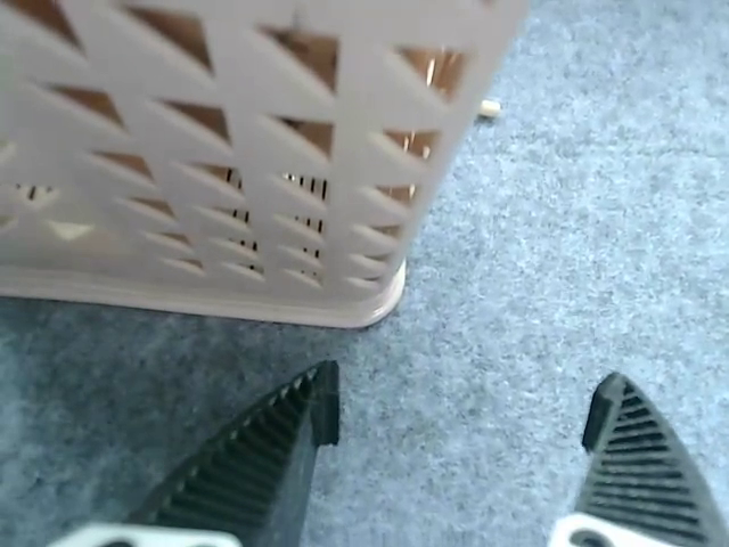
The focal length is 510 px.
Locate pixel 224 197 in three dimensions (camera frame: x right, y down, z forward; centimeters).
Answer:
(-3.0, -1.5, 10.2)

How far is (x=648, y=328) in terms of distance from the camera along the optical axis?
18.3 centimetres

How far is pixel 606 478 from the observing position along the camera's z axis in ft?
0.256

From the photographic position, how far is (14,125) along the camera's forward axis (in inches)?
3.29

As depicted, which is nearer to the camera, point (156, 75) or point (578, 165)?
point (156, 75)

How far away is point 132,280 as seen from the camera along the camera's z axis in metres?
0.152

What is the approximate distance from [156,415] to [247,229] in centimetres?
7.8

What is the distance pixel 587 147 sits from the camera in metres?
0.210

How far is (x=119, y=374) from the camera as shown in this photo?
160 mm

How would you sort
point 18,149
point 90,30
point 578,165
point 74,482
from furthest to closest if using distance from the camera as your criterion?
point 578,165 > point 74,482 > point 18,149 > point 90,30

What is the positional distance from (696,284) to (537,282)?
2.41 inches

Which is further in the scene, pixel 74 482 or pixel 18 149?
pixel 74 482

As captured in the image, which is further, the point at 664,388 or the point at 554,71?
the point at 554,71

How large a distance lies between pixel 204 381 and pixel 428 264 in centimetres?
8.5

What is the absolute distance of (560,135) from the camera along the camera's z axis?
0.693 feet

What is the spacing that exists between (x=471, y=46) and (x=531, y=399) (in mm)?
132

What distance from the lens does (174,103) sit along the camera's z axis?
0.262 feet

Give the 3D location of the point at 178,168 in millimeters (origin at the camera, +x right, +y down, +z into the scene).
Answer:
(-35, -19, 93)

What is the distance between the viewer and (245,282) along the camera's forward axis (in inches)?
5.76

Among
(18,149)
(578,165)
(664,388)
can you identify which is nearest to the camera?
(18,149)

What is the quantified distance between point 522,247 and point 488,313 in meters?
0.030

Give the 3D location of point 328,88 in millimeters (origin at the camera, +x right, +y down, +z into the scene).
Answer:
(-7, -26, 73)

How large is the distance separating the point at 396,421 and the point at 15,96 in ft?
0.419
